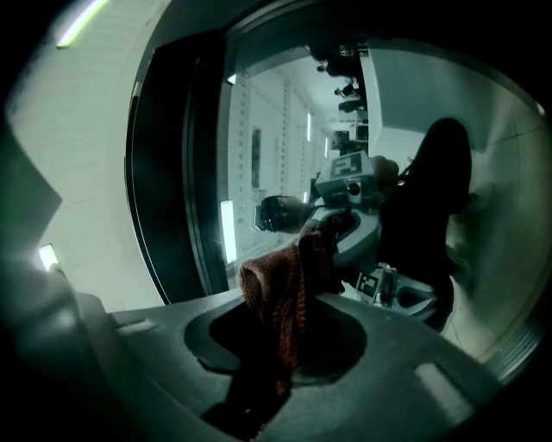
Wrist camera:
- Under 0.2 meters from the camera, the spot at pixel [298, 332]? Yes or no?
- yes
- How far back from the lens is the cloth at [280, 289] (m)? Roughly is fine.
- 0.08 meters.
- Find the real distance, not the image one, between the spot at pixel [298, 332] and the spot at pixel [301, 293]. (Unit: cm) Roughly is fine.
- Estimated: 3 centimeters.
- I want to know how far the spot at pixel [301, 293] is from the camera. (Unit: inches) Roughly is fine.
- Its depth is about 3 inches.
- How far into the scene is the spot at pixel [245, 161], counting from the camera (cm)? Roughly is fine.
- Its depth is about 269 centimeters.
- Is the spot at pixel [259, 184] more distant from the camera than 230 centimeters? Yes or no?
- yes
